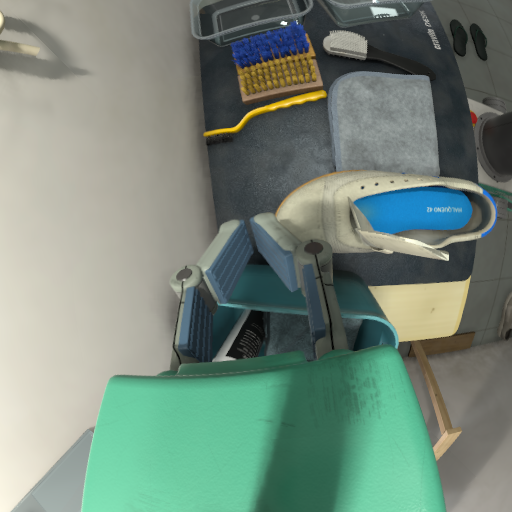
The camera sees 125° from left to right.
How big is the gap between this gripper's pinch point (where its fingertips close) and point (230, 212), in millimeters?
212

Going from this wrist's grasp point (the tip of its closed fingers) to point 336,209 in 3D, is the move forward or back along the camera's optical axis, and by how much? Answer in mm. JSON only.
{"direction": "forward", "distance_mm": 104}

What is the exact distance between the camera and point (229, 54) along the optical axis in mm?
256

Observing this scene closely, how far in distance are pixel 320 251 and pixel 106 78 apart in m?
0.225

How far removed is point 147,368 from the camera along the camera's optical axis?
193mm

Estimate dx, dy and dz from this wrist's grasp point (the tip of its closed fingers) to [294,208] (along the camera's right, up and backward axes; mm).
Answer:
(46, 47, -132)

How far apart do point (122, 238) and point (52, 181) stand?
8.0 cm

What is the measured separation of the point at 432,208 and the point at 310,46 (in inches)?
10.40

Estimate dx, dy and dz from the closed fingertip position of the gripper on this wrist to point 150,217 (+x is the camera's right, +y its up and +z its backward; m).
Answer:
(-0.103, 0.031, -0.087)

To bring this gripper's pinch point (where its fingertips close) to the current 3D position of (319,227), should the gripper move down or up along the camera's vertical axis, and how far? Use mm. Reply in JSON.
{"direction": "up", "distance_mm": 24}

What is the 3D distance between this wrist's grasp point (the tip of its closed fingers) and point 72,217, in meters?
0.129

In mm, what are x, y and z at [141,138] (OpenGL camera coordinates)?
(-114, 117, -193)

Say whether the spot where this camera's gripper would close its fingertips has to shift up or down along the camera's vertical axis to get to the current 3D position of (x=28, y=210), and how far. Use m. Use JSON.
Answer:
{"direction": "up", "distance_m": 0.021}

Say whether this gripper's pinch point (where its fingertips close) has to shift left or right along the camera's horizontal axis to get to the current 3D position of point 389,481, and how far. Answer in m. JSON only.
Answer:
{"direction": "right", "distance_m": 0.023}

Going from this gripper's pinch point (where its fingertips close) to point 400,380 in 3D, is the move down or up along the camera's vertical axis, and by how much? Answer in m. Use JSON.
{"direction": "down", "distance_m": 0.030}

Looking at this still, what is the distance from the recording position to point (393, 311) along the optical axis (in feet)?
1.008

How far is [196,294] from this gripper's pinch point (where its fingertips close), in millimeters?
48

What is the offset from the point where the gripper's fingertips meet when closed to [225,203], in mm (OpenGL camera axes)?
(-41, 68, -200)

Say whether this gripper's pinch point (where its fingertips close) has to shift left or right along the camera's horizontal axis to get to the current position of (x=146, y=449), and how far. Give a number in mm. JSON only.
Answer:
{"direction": "left", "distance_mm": 19}

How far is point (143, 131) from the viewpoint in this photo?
194mm
